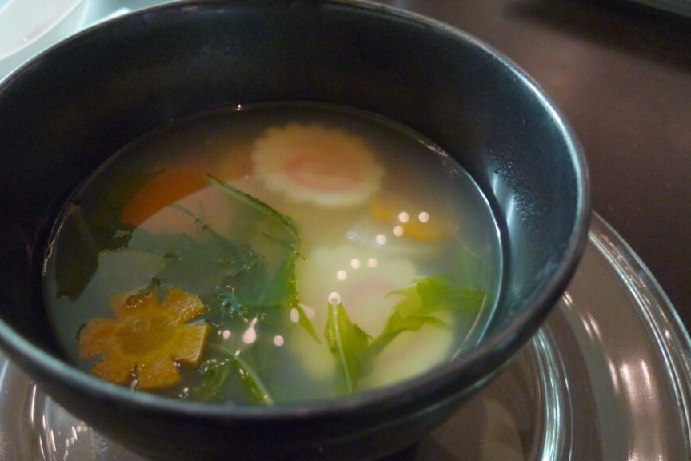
Q1. Give me the width of the flower-shaped carrot slice at (145, 338), please. Reply in plain English.
A1. Around 2.6 cm across.

Q2. What depth would a depth sensor at the camera report for the serrated green leaf at (345, 344)? Reply in plain English.
A2. Estimated at 18.6 cm.

Q3. need width of the serrated green leaf at (345, 344)
Reply in plain English.
A3. 0.9 cm wide.

Q4. What depth would a depth sensor at the camera report for the green leafy vegetable at (397, 323)? Reply in plain English.
A4. Close to 19.0 cm.

